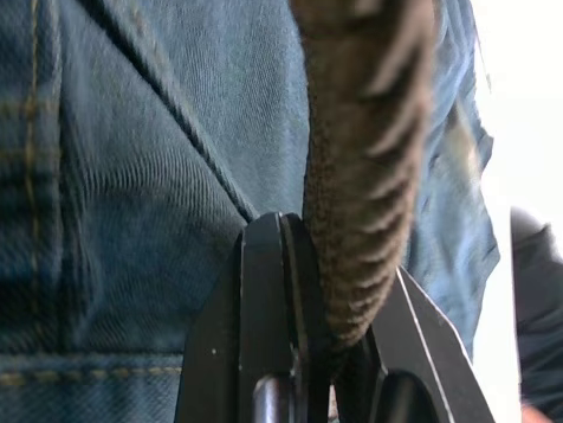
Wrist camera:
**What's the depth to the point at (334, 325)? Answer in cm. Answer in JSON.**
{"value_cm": 6.2}

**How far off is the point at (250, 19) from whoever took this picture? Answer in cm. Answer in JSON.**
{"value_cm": 14.1}

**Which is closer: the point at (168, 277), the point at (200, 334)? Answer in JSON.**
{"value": "point at (200, 334)"}

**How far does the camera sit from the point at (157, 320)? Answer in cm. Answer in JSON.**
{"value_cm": 9.3}

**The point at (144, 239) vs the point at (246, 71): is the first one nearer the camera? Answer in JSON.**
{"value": true}

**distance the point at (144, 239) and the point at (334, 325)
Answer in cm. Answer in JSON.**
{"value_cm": 4.5}

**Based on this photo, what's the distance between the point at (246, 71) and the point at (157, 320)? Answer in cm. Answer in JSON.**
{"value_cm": 7.8}

